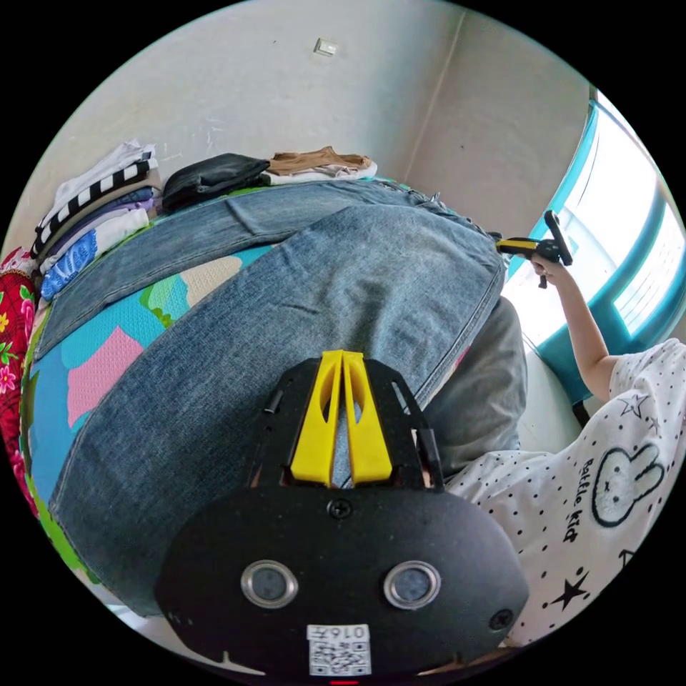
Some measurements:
Prompt: Which is closer to where the photo was taken from, pixel (497, 324) or pixel (307, 177)? Tell me briefly.
Response: Looking at pixel (497, 324) and pixel (307, 177), the camera sits closer to pixel (497, 324).

Prompt: Pixel (504, 209) is how far from the camera? Tell me briefly.
Response: The camera is separated from pixel (504, 209) by 106.2 cm.

Prompt: Relative to pixel (178, 394), how far back does pixel (350, 265) sit? Tell me briefly.
Response: Depth-wise, pixel (350, 265) exceeds pixel (178, 394) by 11.9 cm.

Prompt: Compare the depth of pixel (429, 317) and pixel (439, 186). Which is farther? Tell me briefly.
Response: Comparing how far pixel (429, 317) and pixel (439, 186) are from the camera, the farther is pixel (439, 186).

Prompt: Distance between pixel (429, 317) and pixel (439, 186) please
Tell me briefly.
Response: The vector from pixel (429, 317) to pixel (439, 186) has a length of 184.8 cm.

